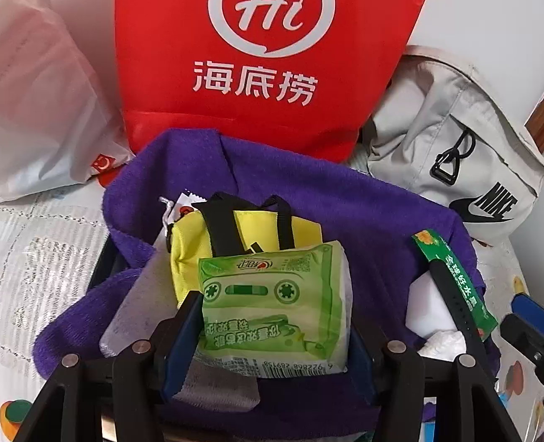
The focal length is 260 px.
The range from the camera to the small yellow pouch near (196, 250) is 5.9 inches.
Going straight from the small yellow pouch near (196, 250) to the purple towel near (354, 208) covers 6.2 inches.
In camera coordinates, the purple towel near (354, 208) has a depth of 9.4 inches.
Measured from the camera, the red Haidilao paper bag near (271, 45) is 6.0 inches away.
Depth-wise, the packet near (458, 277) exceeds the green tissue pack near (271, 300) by 3.7 inches.
